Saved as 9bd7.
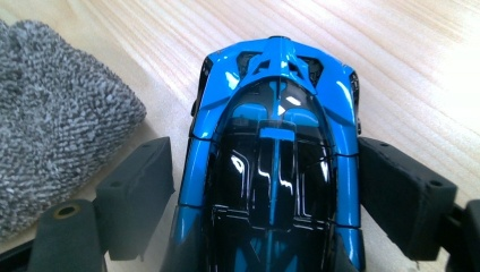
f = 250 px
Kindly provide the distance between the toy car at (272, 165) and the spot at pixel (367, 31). ~0.121 m
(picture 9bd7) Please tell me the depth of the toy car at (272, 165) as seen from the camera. ~0.073 m
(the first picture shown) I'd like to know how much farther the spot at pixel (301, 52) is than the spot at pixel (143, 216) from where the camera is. ~0.026 m
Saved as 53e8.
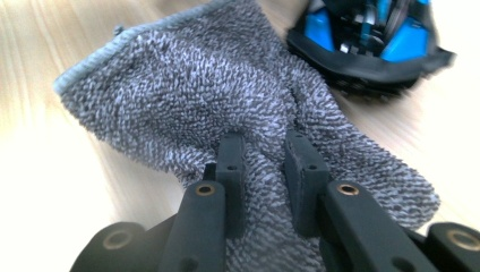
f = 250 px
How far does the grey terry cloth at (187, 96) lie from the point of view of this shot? ~0.096 m
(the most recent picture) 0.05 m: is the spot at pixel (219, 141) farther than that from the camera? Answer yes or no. Yes
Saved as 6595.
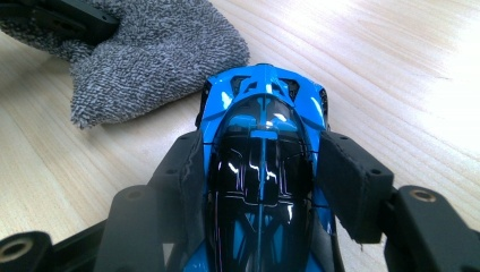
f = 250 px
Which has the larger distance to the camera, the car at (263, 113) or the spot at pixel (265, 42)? The spot at pixel (265, 42)
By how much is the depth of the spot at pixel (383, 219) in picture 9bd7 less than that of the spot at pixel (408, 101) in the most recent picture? 0.081 m
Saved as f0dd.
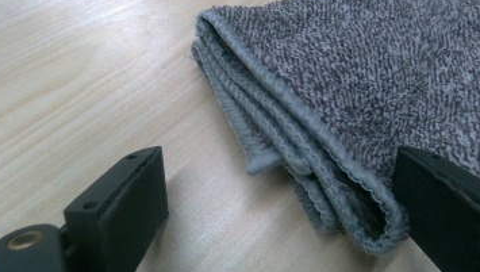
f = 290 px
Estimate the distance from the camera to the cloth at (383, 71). ~0.112 m
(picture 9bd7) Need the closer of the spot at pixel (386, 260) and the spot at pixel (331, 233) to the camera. The spot at pixel (331, 233)
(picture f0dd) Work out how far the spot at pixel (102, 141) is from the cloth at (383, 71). ~0.113 m
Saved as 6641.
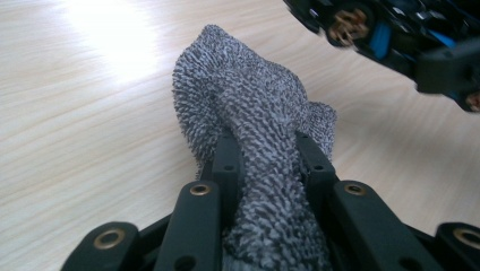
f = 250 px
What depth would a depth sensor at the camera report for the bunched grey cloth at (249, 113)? ~0.081 m
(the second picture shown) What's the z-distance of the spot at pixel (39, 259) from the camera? ~0.111 m
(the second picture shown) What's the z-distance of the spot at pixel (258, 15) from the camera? ~0.135 m
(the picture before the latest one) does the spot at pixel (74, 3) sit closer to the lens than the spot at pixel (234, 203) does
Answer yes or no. No
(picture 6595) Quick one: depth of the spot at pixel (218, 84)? ~0.125 m
